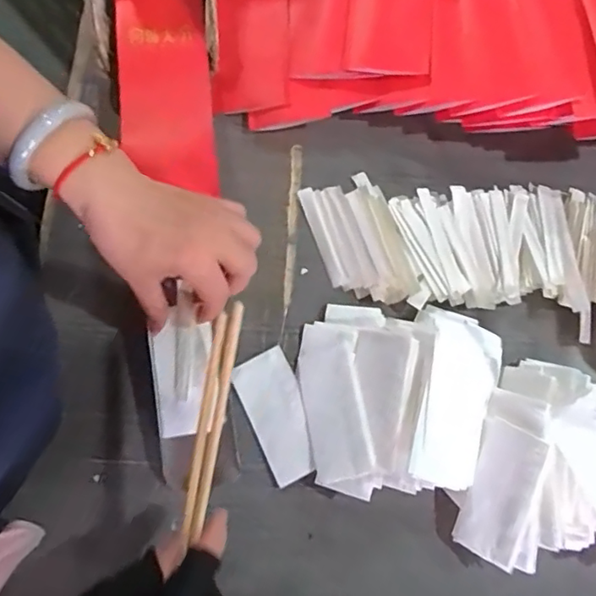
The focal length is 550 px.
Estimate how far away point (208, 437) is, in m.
0.33
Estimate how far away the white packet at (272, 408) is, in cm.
42.4
